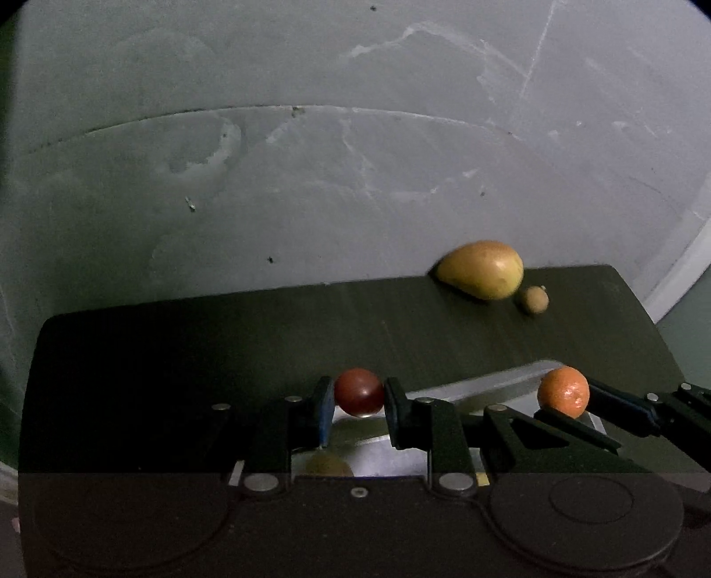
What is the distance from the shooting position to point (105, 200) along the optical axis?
15.4 cm

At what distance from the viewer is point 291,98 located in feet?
0.501

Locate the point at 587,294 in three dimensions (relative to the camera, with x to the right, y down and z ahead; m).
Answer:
(0.295, -0.014, 0.360)

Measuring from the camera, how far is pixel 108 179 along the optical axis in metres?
0.145

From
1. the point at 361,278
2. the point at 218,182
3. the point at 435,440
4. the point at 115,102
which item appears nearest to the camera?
the point at 435,440

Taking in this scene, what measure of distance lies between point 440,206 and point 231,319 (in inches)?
7.32

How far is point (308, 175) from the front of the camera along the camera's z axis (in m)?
0.193

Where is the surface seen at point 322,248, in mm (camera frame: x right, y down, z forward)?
(-29, -43, 248)

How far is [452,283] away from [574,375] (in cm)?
16.5

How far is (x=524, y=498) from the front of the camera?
0.167 ft

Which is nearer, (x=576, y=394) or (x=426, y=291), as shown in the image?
(x=576, y=394)

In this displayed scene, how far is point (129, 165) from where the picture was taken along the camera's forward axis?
5.70 inches

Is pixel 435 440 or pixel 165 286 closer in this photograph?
pixel 435 440

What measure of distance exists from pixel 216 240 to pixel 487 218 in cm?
22.1

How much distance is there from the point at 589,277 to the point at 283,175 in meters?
0.420

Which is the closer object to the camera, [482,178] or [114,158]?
[114,158]

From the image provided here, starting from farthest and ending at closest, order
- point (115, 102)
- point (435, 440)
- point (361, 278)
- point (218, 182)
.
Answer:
point (361, 278) > point (218, 182) > point (115, 102) > point (435, 440)

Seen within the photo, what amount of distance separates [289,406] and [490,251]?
9.37 inches

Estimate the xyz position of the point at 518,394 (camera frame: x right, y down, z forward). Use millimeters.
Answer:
(129, 73, 243)

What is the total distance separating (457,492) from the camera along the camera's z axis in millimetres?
56

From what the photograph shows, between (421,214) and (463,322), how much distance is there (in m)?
0.105

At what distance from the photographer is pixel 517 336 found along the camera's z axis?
292mm

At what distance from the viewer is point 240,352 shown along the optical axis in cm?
23.1
